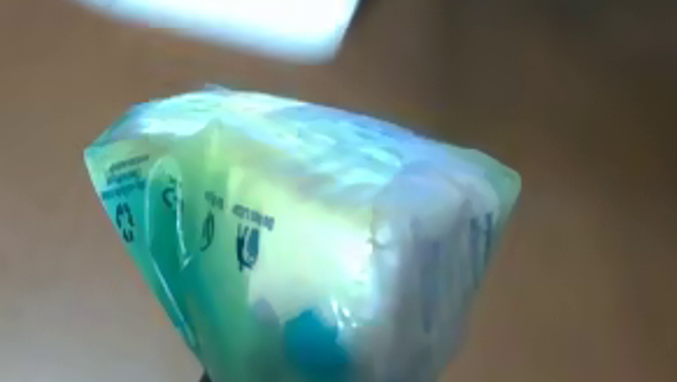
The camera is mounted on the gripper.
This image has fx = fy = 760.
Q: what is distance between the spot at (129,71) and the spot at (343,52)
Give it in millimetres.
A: Close to 71 millimetres.
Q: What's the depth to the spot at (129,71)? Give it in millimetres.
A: Somewhere near 243 millimetres.
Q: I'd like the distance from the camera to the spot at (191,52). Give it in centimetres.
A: 24.7 centimetres.
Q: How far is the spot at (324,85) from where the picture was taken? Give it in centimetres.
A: 25.1 centimetres or so.
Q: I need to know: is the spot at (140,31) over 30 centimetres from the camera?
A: no
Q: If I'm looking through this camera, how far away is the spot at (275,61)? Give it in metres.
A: That's 0.250 metres.
